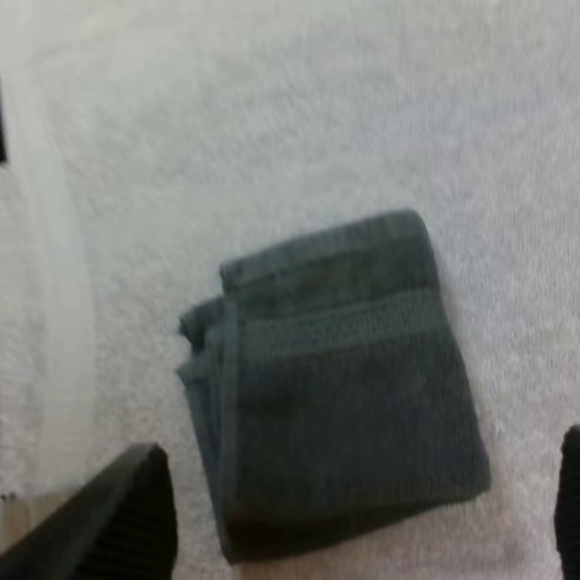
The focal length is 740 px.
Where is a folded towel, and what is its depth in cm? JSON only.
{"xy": [342, 385], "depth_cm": 39.3}
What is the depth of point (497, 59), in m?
0.445
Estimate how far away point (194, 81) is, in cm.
48.6
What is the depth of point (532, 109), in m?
0.433
